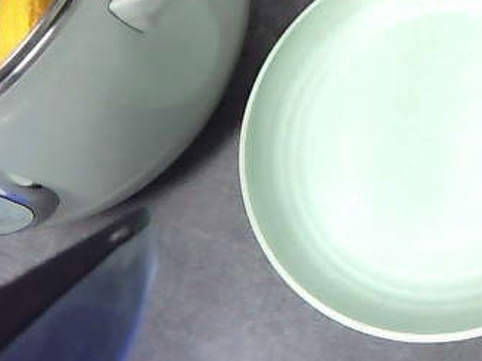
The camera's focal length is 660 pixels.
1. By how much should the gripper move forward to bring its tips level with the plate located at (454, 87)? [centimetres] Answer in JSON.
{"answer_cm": 20.9}
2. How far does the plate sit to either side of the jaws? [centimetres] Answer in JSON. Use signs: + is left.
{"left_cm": -6.2}
